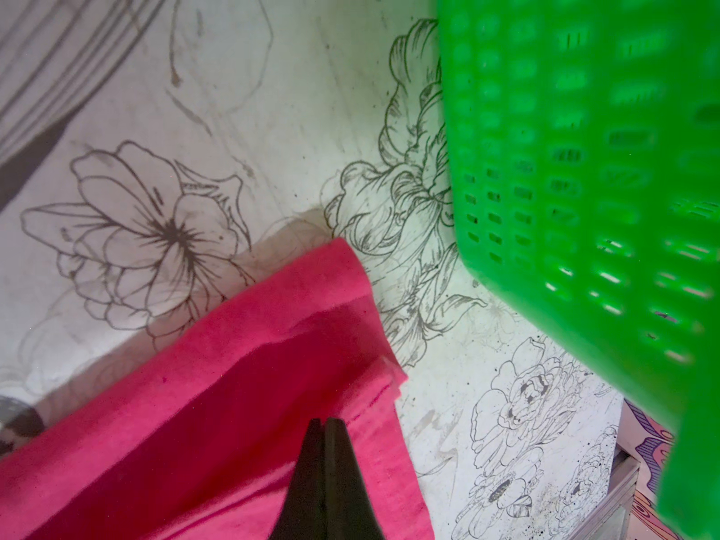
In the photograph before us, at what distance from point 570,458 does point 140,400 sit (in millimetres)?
368

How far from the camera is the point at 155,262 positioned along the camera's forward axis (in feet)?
0.285

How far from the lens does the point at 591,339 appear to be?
9.0 centimetres

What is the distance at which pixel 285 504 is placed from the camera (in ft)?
0.207

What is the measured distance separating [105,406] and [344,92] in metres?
0.121

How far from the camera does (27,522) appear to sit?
7.8 cm

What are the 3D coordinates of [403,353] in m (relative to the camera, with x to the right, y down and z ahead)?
(0.021, 0.038, 0.154)

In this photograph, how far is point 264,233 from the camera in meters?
0.101

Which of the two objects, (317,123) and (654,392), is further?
(317,123)

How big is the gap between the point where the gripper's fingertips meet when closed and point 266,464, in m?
0.042

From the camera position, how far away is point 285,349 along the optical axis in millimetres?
112

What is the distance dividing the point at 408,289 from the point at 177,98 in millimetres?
110

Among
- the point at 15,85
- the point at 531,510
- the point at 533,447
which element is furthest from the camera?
the point at 531,510

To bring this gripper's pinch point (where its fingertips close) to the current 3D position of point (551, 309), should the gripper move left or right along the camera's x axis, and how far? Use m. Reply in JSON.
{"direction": "right", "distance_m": 0.068}

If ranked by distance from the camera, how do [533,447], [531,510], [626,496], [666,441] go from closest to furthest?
1. [533,447]
2. [531,510]
3. [666,441]
4. [626,496]

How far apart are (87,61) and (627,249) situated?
0.435 feet

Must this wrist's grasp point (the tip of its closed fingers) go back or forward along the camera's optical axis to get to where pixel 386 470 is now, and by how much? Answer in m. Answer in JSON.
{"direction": "forward", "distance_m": 0.075}

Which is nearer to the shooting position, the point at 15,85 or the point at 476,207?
the point at 15,85

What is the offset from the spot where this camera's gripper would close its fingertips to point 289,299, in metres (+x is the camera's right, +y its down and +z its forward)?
(-0.015, -0.040, 0.008)

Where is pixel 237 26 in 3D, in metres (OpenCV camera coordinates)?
(-0.035, -0.064, 0.081)

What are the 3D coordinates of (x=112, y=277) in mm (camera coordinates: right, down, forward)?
(-73, 2, 82)

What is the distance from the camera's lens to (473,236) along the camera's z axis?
0.409 ft

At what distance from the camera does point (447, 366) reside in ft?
0.574

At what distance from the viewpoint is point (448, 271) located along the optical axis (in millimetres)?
153

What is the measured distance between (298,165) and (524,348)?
185 mm

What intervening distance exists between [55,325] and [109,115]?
0.187 ft

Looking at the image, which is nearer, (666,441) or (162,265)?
(162,265)
